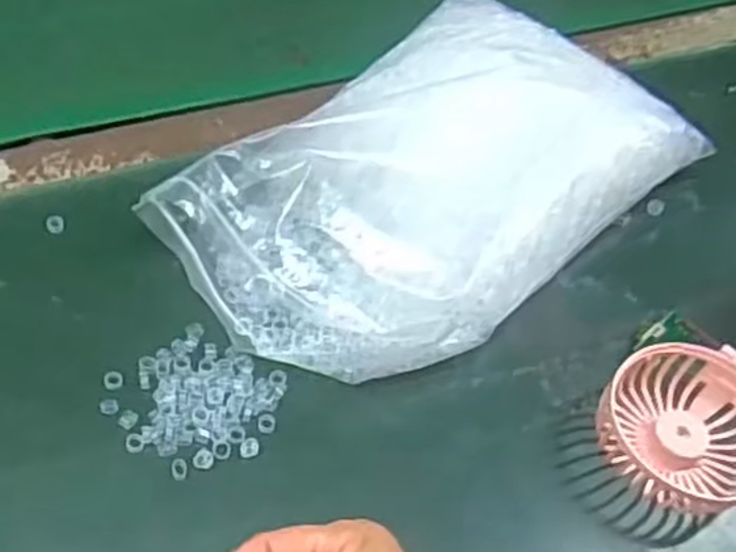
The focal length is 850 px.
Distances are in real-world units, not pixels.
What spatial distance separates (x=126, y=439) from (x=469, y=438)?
177mm

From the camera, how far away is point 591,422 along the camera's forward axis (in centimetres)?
47.2

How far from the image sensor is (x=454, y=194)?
1.628 feet

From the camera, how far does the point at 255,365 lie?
0.45m

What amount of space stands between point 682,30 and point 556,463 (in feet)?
1.32

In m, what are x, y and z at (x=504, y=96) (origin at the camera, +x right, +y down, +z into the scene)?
(0.072, -0.096, 0.517)

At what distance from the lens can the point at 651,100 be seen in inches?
22.00

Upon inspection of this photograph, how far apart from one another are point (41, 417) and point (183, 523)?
9.1 centimetres

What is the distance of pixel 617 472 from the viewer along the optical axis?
456 millimetres

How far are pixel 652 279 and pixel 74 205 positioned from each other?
353 millimetres

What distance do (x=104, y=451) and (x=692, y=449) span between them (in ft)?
0.99

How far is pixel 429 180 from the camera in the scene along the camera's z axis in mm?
502

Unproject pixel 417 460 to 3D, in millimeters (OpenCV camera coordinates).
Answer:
(24, 96, 429)

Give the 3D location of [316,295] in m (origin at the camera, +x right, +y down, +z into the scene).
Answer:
(-0.030, 0.013, 0.473)

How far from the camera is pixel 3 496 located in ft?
1.23

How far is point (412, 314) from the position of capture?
1.538ft

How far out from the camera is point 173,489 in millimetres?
396

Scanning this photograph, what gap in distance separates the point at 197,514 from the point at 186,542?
15mm
